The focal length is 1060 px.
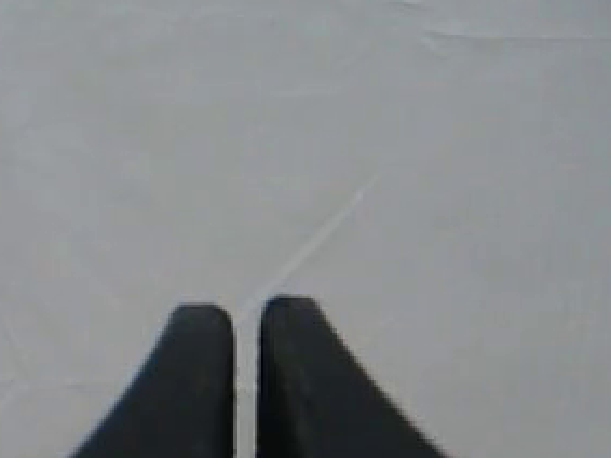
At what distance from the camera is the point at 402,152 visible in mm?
672

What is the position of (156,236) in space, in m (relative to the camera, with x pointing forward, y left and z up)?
(0.672, 0.094, -0.005)

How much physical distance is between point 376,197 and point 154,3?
0.611ft

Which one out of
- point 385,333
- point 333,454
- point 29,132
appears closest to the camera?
point 333,454

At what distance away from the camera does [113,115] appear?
0.640 m

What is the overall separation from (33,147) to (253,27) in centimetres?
15.4

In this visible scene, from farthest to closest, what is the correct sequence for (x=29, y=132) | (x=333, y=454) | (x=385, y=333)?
(x=385, y=333) → (x=29, y=132) → (x=333, y=454)

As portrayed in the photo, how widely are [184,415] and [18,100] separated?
0.570 metres

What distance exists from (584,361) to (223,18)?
1.081 ft

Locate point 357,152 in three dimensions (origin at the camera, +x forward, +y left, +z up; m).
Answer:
(0.668, -0.032, 0.048)

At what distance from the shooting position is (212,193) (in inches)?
26.22

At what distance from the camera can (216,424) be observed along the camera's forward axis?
0.090m

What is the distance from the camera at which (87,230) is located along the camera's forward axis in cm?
66.4

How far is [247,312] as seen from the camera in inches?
27.24

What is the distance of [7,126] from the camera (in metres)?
0.633

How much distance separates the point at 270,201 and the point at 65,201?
129 mm

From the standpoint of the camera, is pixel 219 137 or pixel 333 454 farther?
pixel 219 137

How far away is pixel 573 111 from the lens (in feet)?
2.213

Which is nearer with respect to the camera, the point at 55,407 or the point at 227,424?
the point at 227,424

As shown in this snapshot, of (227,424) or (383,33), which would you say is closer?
(227,424)

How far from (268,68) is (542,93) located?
17.0cm

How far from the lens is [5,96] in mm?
626

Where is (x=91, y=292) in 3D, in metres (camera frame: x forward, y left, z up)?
(0.679, 0.137, -0.041)
